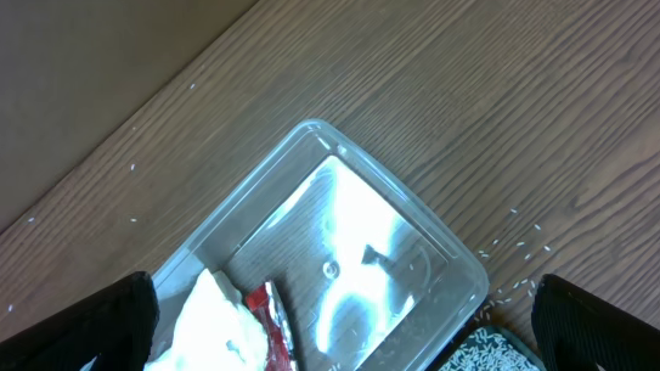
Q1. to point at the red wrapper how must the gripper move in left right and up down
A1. 2.9 inches left, 7.9 inches down

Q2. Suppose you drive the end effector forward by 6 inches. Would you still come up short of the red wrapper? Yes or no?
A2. yes

